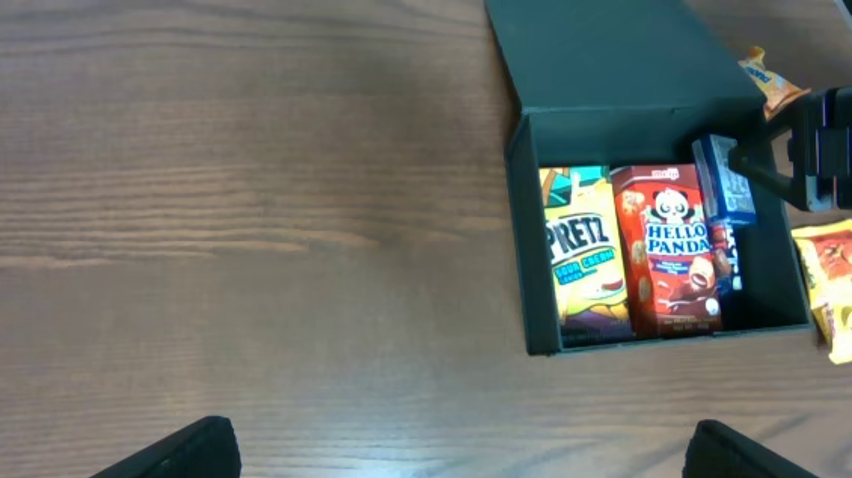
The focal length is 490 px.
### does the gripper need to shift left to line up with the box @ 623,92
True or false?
false

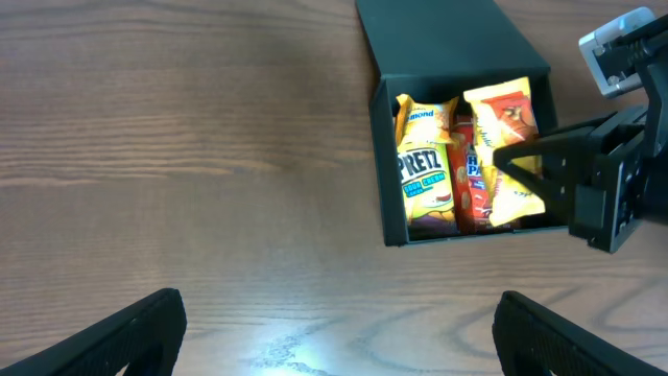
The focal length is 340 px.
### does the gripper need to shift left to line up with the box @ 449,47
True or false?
false

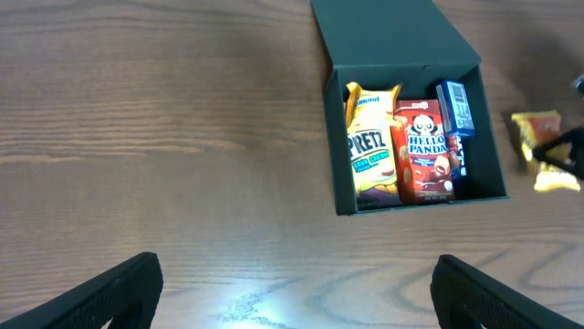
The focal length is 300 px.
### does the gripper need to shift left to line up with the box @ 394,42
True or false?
false

